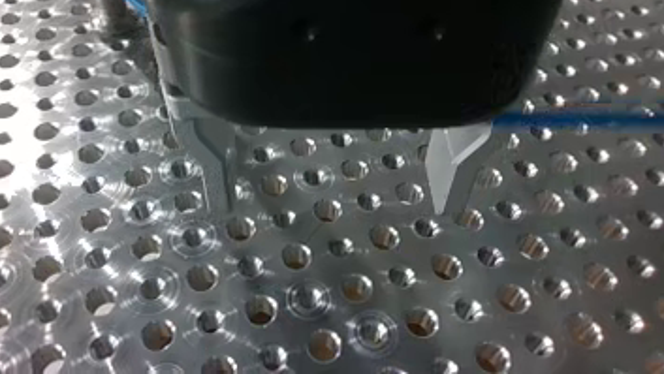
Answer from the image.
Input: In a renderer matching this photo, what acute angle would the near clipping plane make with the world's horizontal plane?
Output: 38°
